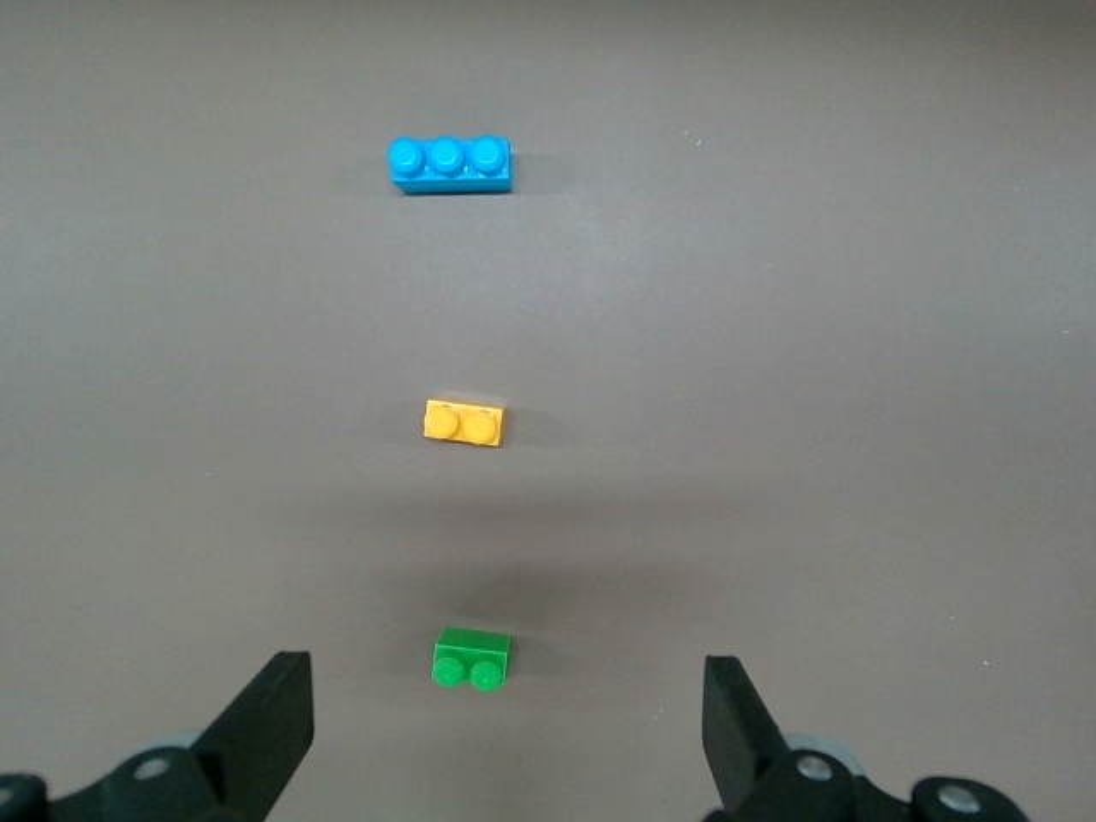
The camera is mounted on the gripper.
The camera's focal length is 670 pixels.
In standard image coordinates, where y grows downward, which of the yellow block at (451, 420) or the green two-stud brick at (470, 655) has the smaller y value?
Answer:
the yellow block
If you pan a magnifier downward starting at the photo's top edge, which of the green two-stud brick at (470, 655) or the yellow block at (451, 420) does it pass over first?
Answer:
the yellow block
